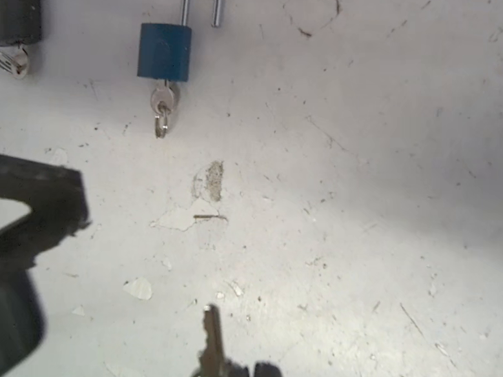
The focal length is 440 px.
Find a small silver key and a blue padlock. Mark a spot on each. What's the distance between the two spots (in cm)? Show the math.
Small silver key: pixel (163, 102), depth ≈ 21.4 cm
Blue padlock: pixel (163, 38), depth ≈ 20.5 cm
Gap across the image ≈ 2.8 cm
Depth gap = 21.4 - 20.5 = 0.9 cm
Distance = √(gap across the image² + depth gap²) = √(2.8² + 0.9²) = 2.9 cm
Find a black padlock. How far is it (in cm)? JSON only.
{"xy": [17, 3], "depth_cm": 24.8}
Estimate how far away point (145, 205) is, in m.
0.224
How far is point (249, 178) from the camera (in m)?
0.199
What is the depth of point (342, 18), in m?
0.181
